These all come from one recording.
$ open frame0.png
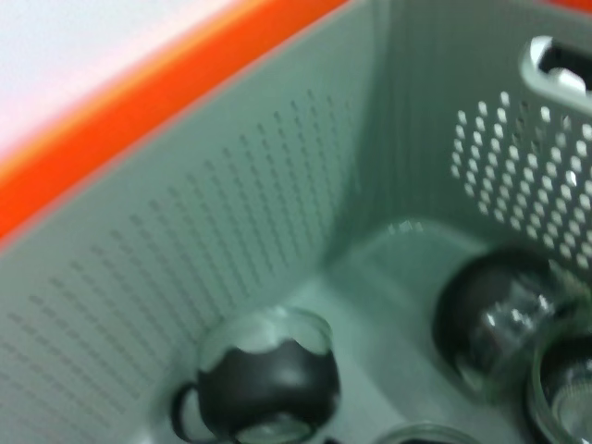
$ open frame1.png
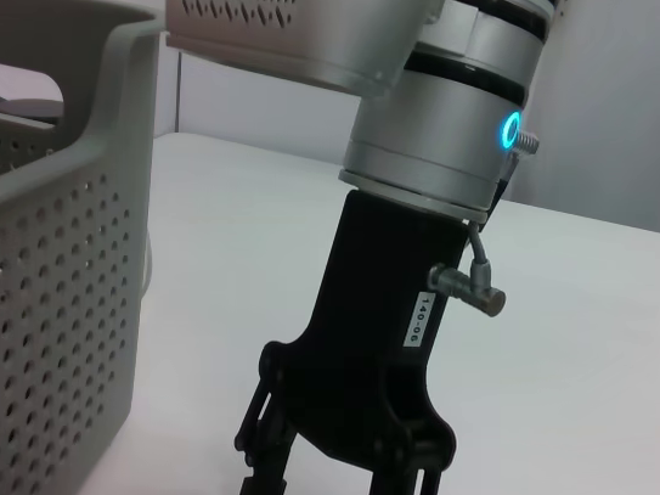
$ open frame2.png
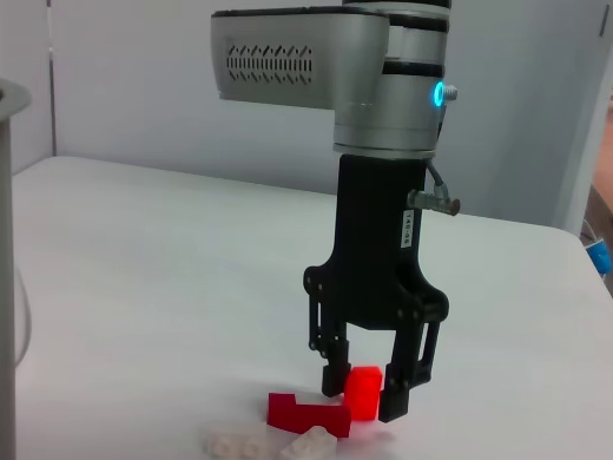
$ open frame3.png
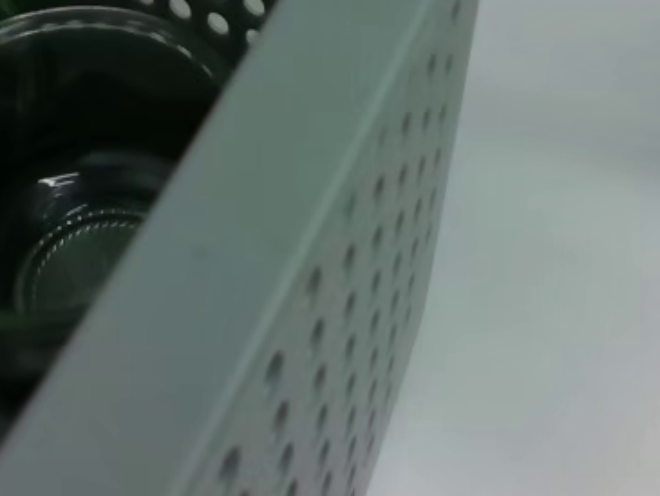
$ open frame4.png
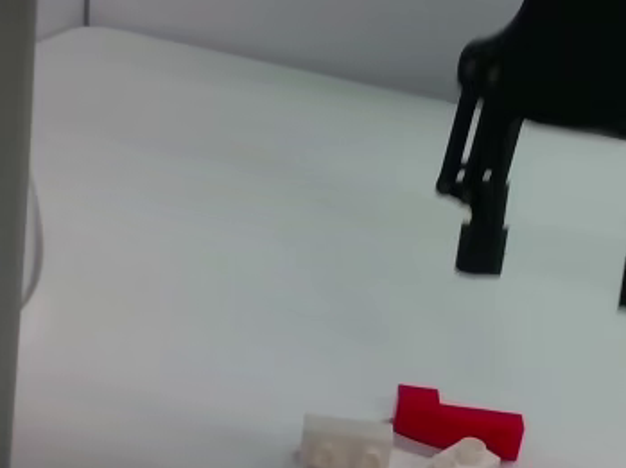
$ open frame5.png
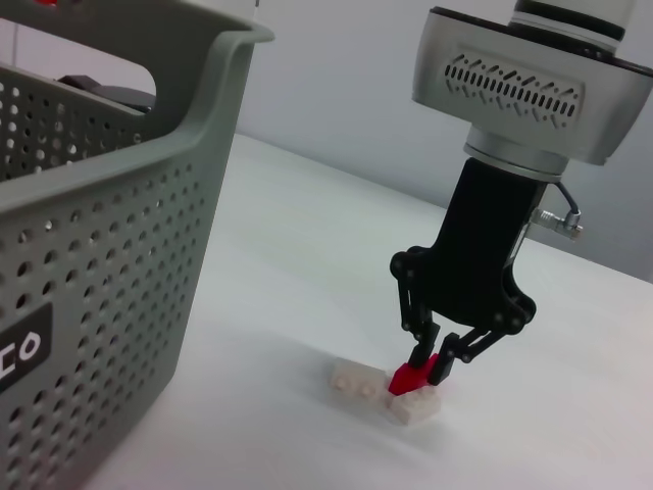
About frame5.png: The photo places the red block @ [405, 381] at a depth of 38 centimetres.
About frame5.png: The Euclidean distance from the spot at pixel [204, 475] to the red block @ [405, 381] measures 14 centimetres.
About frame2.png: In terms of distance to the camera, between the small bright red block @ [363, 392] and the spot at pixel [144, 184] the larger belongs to the spot at pixel [144, 184].
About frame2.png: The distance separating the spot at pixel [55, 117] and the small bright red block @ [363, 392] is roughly 55 centimetres.
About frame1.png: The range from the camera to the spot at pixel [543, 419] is 42 centimetres.
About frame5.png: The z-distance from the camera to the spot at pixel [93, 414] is 25 centimetres.
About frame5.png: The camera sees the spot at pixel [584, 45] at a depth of 26 centimetres.
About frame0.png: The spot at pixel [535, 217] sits 31 centimetres from the camera.
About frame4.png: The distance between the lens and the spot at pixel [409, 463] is 39 centimetres.
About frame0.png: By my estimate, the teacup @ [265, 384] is 27 centimetres from the camera.
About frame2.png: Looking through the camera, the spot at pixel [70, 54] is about 78 centimetres away.
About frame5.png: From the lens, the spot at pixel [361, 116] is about 81 centimetres away.
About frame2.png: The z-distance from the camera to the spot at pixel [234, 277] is 59 centimetres.
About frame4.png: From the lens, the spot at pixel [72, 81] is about 72 centimetres away.
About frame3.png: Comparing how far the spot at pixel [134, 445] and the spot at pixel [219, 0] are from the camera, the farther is the spot at pixel [219, 0].
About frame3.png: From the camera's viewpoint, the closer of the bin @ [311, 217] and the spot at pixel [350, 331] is the bin @ [311, 217].
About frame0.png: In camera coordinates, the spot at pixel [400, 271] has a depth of 36 centimetres.
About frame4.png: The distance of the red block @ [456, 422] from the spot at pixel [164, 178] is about 26 centimetres.
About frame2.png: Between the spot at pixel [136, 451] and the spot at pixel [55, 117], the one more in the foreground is the spot at pixel [136, 451].
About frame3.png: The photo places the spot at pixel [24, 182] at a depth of 24 centimetres.
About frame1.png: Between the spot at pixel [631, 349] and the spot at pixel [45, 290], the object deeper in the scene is the spot at pixel [631, 349].
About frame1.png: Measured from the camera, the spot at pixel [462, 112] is 23 centimetres away.
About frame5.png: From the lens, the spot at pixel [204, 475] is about 29 centimetres away.
